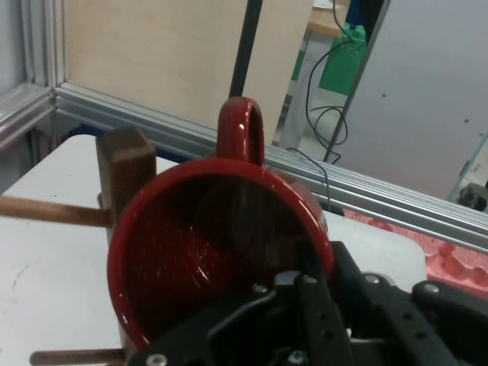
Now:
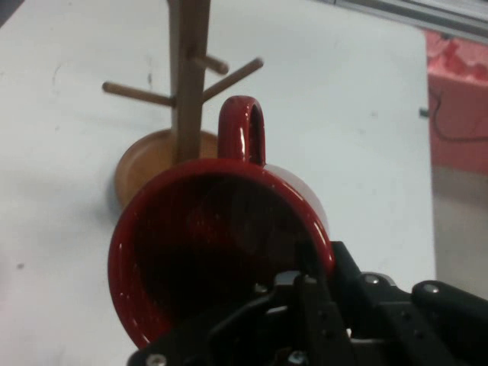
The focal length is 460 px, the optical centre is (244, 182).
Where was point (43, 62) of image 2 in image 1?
[6, 263]
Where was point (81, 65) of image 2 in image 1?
[48, 268]
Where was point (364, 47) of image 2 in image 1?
[359, 261]
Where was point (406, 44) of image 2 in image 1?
[404, 261]
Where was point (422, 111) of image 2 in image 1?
hidden
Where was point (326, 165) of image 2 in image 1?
out of view
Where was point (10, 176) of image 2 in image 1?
out of view
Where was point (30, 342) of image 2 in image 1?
out of view
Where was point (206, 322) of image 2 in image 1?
on the gripper
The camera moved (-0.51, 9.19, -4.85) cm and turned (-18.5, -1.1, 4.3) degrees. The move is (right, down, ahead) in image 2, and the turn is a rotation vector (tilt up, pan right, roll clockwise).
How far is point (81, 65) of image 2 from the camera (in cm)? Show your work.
Same point in image 1: (48, 268)
Lens distortion: small
With the camera's turn undone = (48, 268) rotated by (18.5, 1.1, -4.3) degrees = (62, 132)
Shift in y = 132 - 65 = 67 px
Pixels from centre = 132 - 182 = -50 px
Depth = (focal length * move down - pixels from centre * move ahead) / shift = (460 * 9.19 - (-50) * (-4.85)) / 67 = (4227.4 - 242.5) / 67 = 3984.9 / 67 = 59.5 cm
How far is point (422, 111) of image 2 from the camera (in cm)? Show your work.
Same point in image 1: hidden, so can't triangulate
Depth by eye: about 64.4 cm
